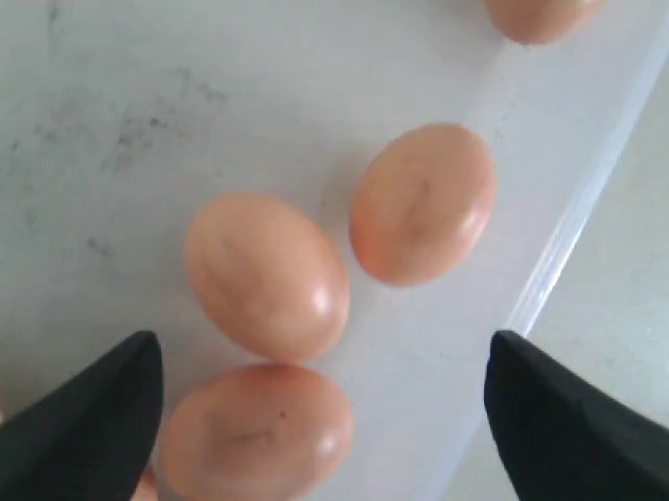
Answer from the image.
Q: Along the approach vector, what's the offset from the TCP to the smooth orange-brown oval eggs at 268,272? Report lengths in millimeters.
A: 25 millimeters
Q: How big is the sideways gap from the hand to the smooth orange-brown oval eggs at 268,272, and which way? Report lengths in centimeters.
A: left 1.7 centimeters
